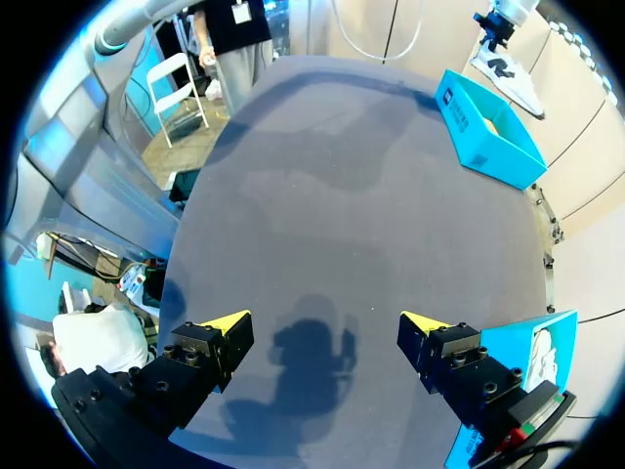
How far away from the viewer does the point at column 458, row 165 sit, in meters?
About 0.436 meters
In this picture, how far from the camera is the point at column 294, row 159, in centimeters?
About 41.2 centimeters
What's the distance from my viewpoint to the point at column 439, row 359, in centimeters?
About 6.2 centimeters
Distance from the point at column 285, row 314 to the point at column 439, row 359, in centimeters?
About 28.2 centimeters
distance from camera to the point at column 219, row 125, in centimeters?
About 149.1 centimeters
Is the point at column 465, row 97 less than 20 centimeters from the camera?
No
